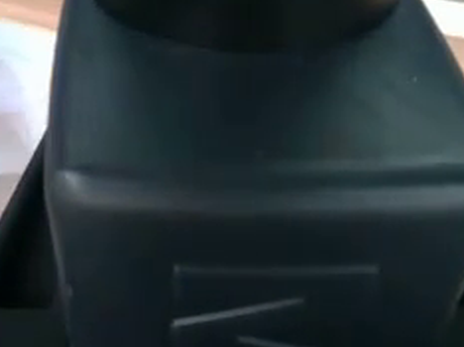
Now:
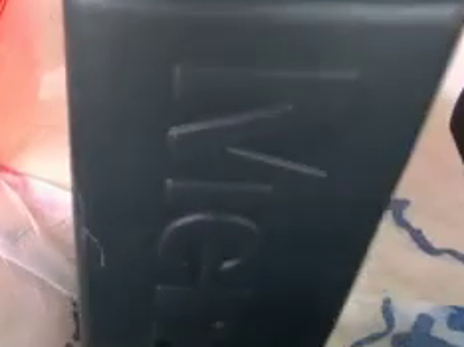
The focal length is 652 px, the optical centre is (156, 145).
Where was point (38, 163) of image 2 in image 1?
out of view
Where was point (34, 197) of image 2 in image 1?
out of view
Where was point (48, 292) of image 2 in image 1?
out of view
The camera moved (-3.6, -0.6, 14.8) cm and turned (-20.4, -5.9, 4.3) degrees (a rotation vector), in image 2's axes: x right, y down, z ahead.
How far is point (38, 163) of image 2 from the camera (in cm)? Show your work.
Same point in image 1: out of view, so can't triangulate
Depth by eye ≈ 17.1 cm
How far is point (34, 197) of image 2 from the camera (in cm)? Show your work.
Same point in image 1: out of view, so can't triangulate
Depth by eye ≈ 16.3 cm
